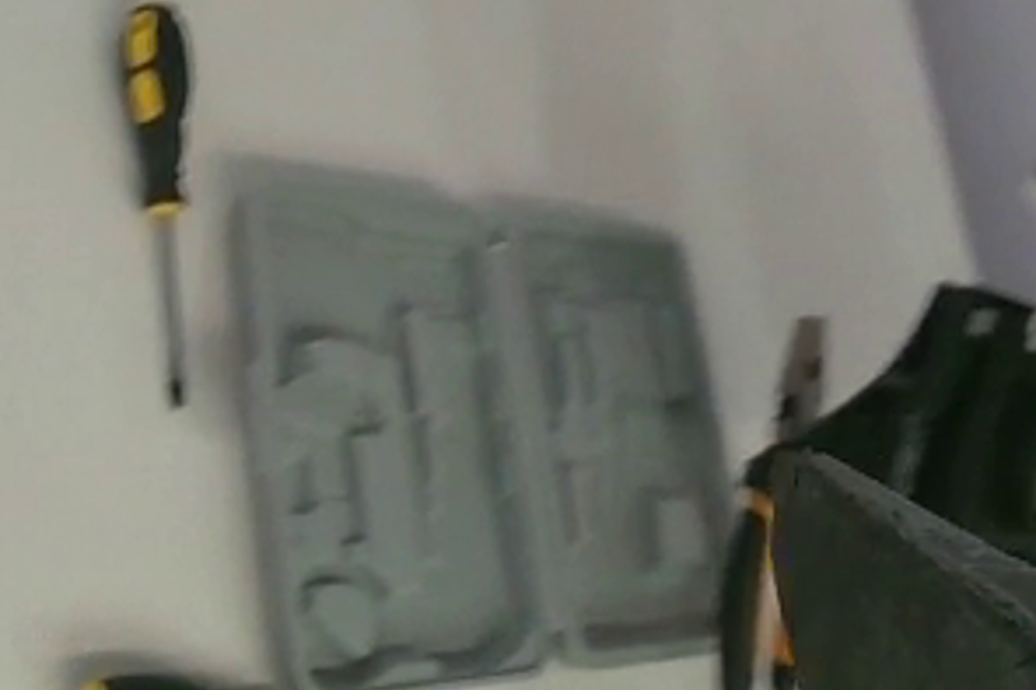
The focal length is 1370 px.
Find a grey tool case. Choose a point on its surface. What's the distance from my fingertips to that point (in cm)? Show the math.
Where the fingertips would meet: at (364, 491), depth: about 14.9 cm
Grey tool case: at (488, 450), depth: about 57.6 cm
Forward = object depth - fingertip depth = 57.6 - 14.9 = 42.7 cm
Right of the fingertips: about 4.6 cm
Down from the fingertips: about 3.6 cm
Straight-line distance = sqrt(forward^2 + right^2 + down^2) = sqrt(42.7^2 + 4.6^2 + 3.6^2) = 43.1 cm
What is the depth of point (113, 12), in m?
0.542
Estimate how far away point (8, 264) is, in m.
0.483
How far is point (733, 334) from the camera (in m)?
0.712
